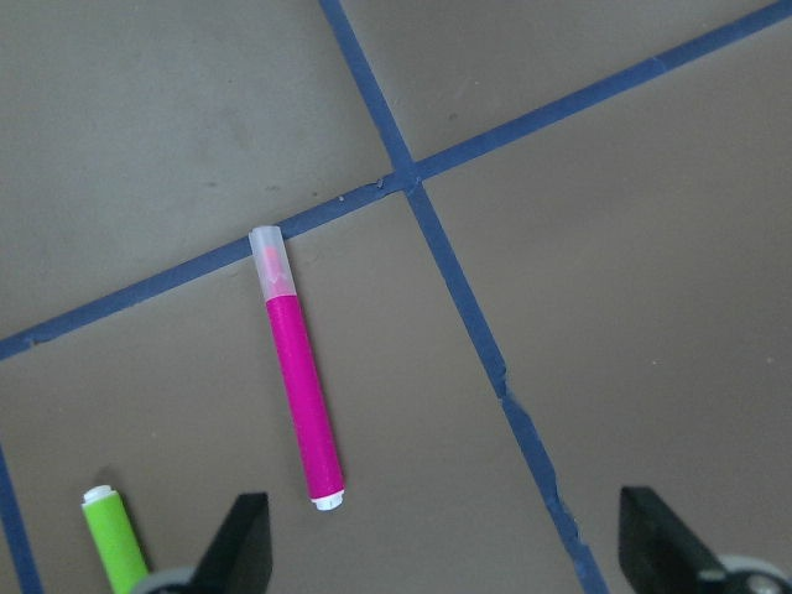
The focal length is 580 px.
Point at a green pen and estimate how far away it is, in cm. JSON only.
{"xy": [114, 540], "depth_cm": 25.9}
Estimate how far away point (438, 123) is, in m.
0.29
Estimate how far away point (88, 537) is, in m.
0.27
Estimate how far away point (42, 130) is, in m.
0.30
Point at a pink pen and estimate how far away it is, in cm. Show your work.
Position in the image: (298, 385)
Opposite edges: (266, 227), (331, 509)
Apparent size = √((331 - 266)² + (509 - 227)²) = 289 px
Real size ≈ 13.4 cm
Distance = focal length × real size / apparent size = 580 × 13.4 / 289 = 26.9 cm
